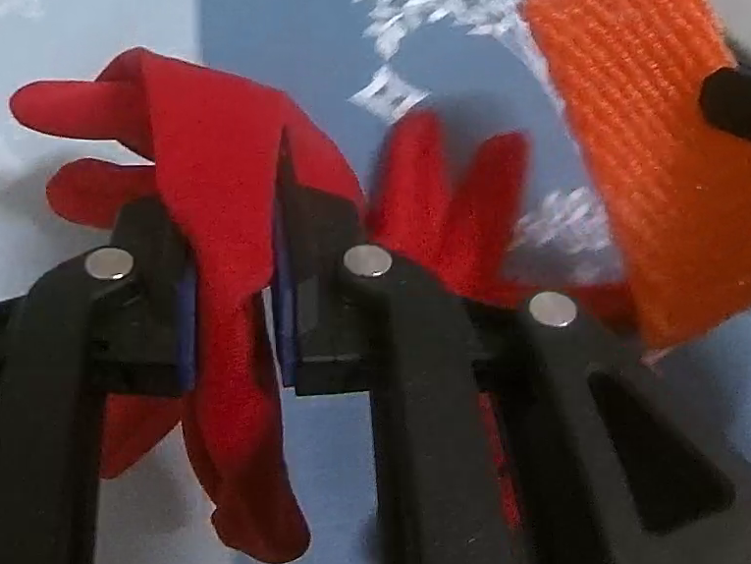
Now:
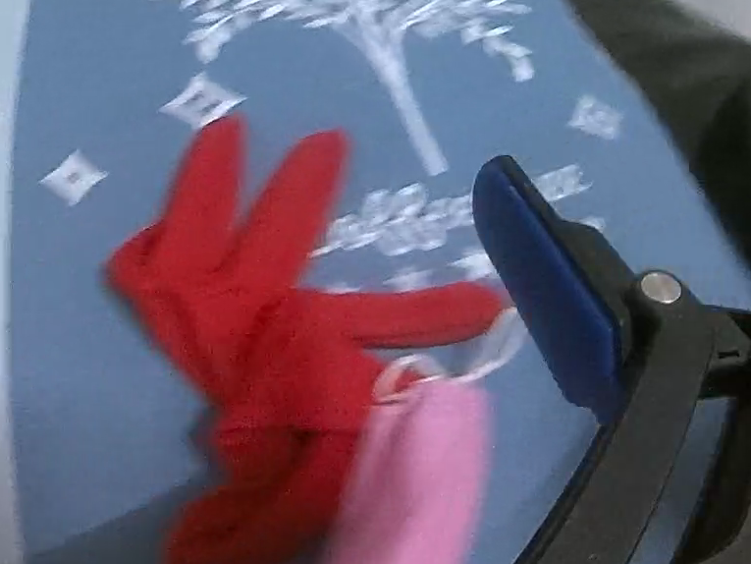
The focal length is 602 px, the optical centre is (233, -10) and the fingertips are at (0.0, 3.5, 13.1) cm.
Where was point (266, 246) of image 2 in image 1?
[472, 238]
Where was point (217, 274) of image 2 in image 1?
[437, 261]
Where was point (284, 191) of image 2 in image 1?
[481, 186]
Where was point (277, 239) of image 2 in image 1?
[479, 232]
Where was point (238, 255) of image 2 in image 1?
[450, 245]
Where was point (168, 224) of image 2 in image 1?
[386, 210]
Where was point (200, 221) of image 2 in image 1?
[416, 210]
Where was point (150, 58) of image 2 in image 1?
[328, 46]
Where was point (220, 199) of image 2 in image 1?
[429, 190]
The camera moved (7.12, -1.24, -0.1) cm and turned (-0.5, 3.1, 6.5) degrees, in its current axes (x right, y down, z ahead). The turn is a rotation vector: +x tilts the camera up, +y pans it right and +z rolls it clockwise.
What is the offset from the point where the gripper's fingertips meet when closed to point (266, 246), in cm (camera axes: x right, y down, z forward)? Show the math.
Match in image 1: (472, 238)
Lens distortion: too large to triangulate
Depth ~ 19.2 cm
Right of the camera ~ 1.1 cm
Down from the camera ~ 8.7 cm
Offset = (right, down, depth) - fingertips = (1.1, 8.7, 19.2) - (0.0, 3.5, 13.1) = (1.1, 5.2, 6.1) cm
Between the fingers? no
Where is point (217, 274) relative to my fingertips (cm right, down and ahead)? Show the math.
Match in image 1: (437, 261)
Lens distortion: too large to triangulate
Depth ~ 18.0 cm
Right of the camera ~ -0.5 cm
Down from the camera ~ 9.2 cm
Offset = (right, down, depth) - fingertips = (-0.5, 9.2, 18.0) - (0.0, 3.5, 13.1) = (-0.5, 5.7, 4.9) cm
Between the fingers? no
